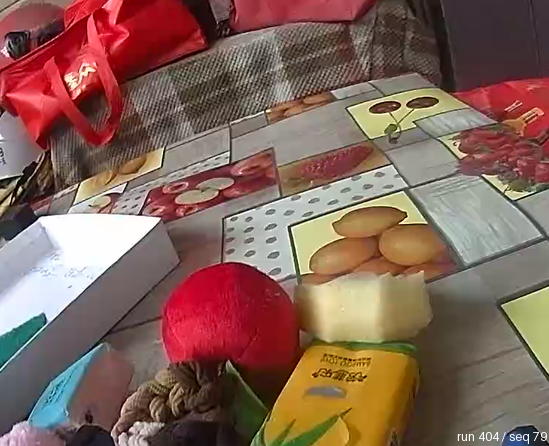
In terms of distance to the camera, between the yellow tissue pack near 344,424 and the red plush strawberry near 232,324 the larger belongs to the red plush strawberry.
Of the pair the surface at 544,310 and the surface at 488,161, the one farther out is the surface at 488,161.
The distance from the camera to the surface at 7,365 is 24.0cm.
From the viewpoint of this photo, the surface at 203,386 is 18.0cm away.
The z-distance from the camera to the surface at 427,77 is 74.1cm.
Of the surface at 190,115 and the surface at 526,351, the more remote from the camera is the surface at 190,115.
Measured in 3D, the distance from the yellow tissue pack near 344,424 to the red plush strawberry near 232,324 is 6.6cm.
